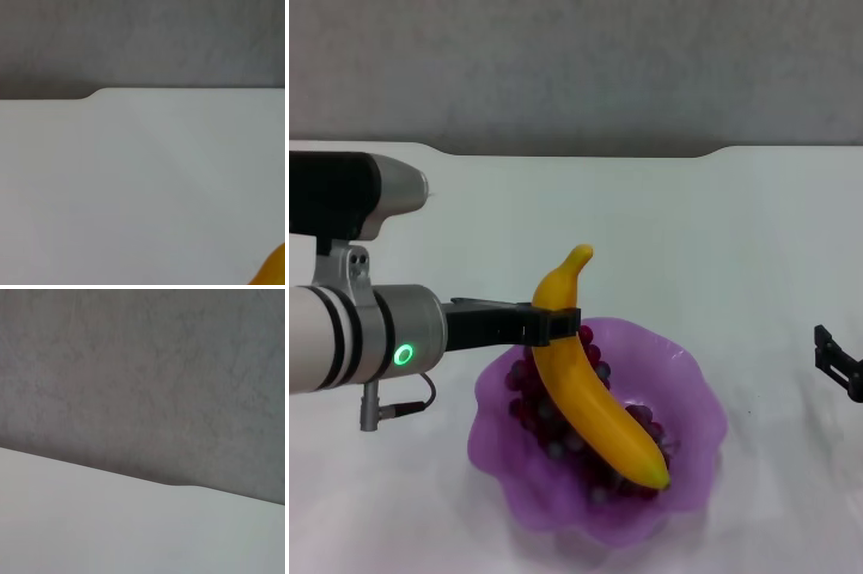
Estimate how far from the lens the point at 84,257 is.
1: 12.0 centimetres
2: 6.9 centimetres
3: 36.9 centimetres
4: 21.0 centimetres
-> 3
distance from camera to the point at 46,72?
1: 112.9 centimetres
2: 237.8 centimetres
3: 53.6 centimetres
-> 3
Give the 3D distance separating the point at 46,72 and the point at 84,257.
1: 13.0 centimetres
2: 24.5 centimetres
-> 2
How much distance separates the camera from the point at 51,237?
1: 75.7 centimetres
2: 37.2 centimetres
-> 2
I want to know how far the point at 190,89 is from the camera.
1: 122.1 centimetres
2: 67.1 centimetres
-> 2
